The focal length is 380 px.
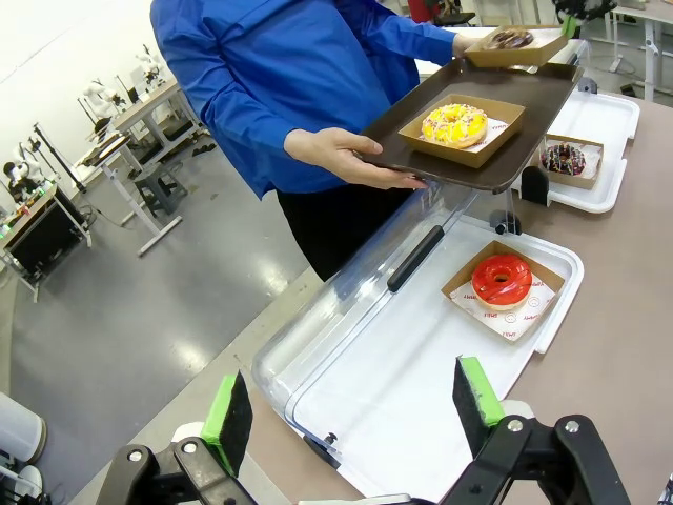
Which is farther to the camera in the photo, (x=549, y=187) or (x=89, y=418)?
(x=89, y=418)

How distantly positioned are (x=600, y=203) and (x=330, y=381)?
0.547 meters

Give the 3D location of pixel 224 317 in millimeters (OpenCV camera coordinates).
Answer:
(-630, 344, 2080)

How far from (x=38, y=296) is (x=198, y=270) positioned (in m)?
2.576

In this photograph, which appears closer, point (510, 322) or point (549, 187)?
point (510, 322)

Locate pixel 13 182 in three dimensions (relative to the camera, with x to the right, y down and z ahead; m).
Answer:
(-4.037, -0.928, 3.459)

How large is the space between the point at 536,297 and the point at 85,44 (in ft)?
18.795

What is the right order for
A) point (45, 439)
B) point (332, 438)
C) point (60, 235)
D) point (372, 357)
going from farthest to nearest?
point (60, 235)
point (45, 439)
point (372, 357)
point (332, 438)

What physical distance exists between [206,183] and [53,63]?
10.475 feet

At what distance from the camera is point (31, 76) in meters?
3.442

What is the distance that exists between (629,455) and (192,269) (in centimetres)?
257.4

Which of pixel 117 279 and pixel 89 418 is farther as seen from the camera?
pixel 117 279

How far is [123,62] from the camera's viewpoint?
4229mm

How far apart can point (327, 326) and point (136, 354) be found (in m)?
2.195

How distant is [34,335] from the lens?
110.44 inches

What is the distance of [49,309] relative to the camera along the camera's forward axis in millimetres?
2995

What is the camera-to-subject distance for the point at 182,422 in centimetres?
163.4

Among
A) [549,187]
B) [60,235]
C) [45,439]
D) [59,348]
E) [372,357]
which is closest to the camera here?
[372,357]

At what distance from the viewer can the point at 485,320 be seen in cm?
51.4

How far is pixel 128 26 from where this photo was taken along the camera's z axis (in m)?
4.036

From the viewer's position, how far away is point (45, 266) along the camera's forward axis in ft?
11.931

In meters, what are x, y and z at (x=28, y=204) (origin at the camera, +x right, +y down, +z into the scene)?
(-3.618, -0.614, 3.417)

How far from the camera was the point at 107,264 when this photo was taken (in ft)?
10.137
